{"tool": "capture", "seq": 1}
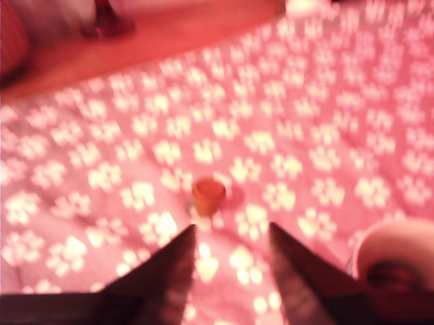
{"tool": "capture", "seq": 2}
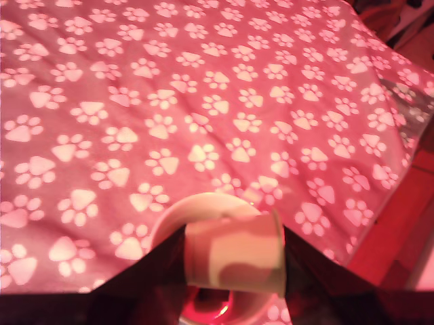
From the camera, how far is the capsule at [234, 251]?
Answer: 4.3 in
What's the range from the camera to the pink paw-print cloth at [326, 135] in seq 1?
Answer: 13.9 in
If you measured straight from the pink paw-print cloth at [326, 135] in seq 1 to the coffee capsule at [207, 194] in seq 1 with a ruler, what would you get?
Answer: 6.9 in
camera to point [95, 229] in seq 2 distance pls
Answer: 10.0 in
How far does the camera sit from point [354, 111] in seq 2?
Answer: 15.8 in
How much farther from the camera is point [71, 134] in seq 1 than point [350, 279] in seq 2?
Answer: 10.8 in
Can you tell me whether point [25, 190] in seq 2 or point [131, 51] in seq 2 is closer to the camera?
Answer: point [25, 190] in seq 2
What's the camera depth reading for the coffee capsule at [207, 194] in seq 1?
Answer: 10.2 in
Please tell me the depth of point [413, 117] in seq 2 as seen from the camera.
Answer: 16.5 in
